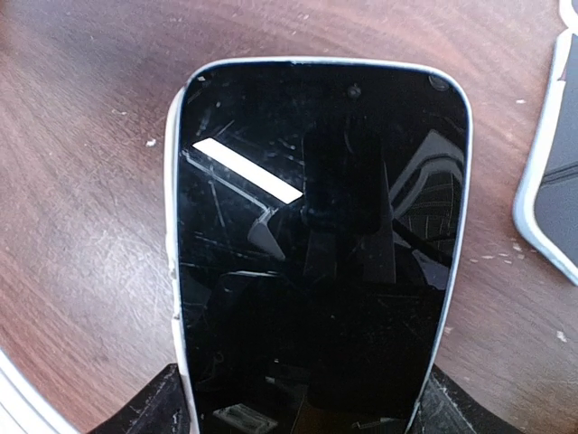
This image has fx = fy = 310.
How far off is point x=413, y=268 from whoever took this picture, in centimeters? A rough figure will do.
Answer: Somewhere near 6 cm.
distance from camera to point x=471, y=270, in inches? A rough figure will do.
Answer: It's about 4 in away.
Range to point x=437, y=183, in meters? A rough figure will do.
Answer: 0.06 m.
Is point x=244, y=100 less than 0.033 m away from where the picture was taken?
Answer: no
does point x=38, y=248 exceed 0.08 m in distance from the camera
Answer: yes
